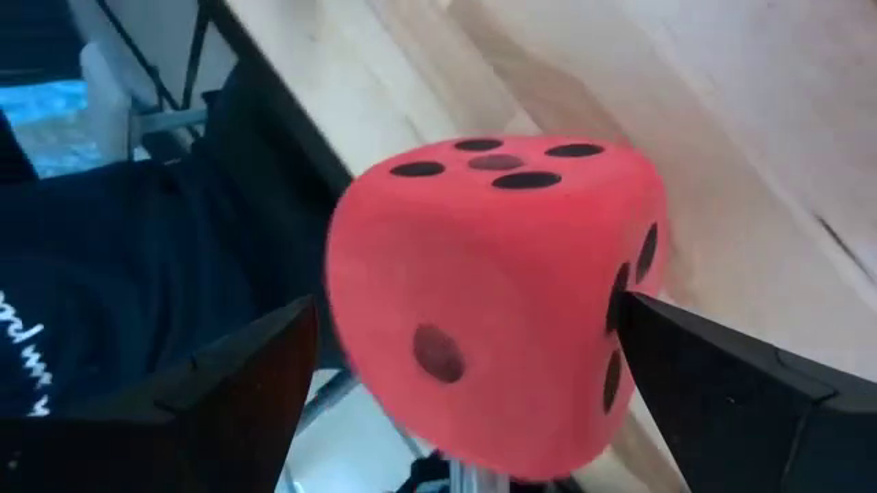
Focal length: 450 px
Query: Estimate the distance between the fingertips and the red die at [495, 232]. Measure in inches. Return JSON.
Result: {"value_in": 1.2}
